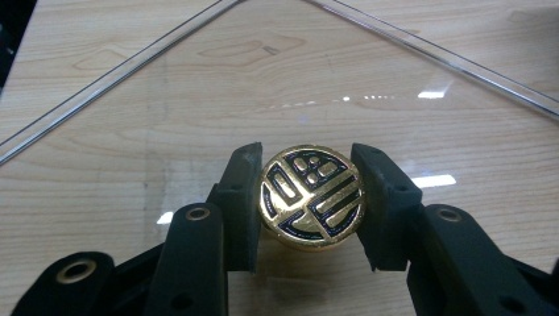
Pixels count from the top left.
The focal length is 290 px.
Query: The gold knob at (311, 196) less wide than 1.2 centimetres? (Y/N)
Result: N
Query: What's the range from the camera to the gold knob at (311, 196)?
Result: The depth is 7.5 centimetres.
